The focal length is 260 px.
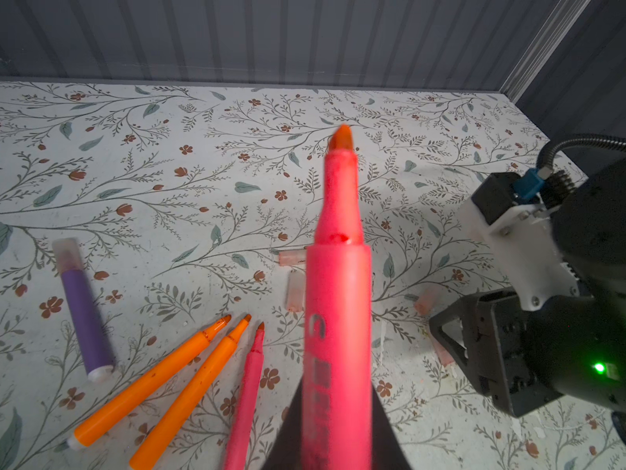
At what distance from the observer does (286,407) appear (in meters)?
0.223

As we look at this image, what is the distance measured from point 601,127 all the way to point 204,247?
2.519 ft

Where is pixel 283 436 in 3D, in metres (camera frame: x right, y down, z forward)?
(-0.007, 0.048, 0.068)

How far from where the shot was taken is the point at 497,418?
235 millimetres

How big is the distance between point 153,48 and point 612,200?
0.568m

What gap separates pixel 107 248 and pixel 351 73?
1.655 feet

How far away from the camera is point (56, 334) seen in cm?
23.6

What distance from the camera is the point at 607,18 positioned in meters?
0.468

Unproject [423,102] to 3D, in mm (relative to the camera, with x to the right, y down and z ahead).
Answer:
(234, -259, 534)

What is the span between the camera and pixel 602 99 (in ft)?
1.599

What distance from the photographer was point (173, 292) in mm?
265

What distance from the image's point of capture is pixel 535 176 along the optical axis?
169mm

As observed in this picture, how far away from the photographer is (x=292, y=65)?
50.5 cm

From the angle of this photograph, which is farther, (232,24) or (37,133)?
(232,24)

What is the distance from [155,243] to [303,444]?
283 mm

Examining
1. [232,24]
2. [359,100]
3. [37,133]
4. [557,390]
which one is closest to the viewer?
[557,390]

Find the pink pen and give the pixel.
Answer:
(337, 284)

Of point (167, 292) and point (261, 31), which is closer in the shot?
point (167, 292)
